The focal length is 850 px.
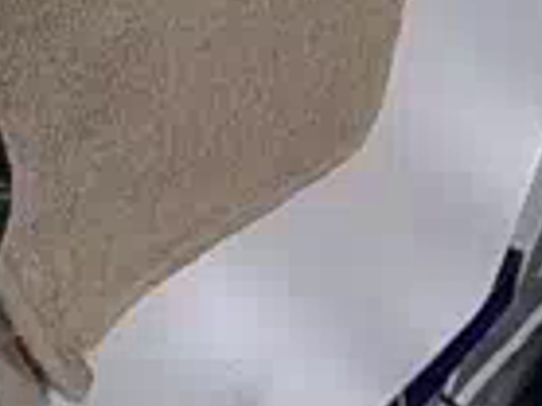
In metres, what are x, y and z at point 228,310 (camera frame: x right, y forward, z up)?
(-0.022, 0.451, -0.057)

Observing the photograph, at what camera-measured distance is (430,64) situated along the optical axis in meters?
0.465

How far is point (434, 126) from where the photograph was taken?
52.2cm

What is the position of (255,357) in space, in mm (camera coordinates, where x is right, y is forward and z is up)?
(-9, 520, -94)

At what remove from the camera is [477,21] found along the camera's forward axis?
0.478 metres

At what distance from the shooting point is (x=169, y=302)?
0.396 meters

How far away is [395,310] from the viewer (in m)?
0.685

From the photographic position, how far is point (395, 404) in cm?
228.4

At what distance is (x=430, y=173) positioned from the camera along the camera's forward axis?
0.564 metres

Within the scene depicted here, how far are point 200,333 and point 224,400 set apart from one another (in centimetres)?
9.5

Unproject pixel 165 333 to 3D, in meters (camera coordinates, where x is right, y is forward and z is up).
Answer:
(-0.051, 0.412, -0.063)

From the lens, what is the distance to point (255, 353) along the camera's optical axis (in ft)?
1.696

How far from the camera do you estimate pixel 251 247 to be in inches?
16.83
